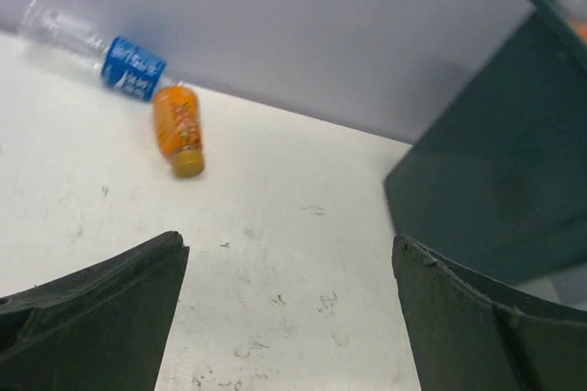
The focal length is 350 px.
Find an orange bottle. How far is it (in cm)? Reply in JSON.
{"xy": [177, 110], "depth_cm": 45.1}
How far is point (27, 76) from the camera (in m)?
0.450
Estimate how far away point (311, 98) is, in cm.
62.7
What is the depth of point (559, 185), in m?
0.344
